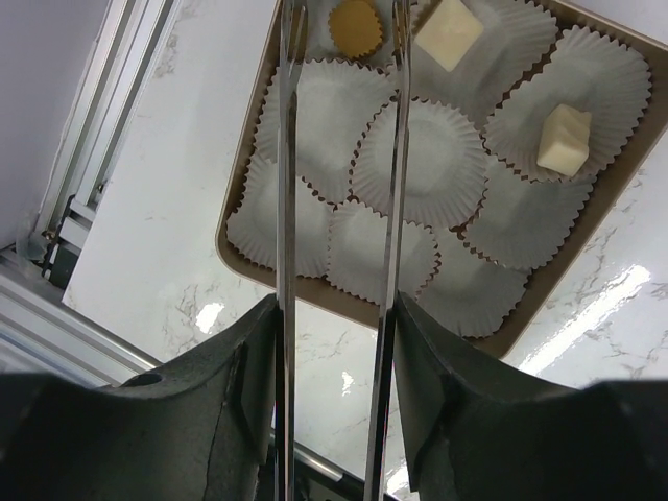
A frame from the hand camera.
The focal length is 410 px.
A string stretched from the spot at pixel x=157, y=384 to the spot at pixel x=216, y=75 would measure 9 inches.
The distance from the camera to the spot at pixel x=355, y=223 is 10 inches.
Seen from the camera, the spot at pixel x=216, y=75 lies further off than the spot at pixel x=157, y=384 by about 7 inches.
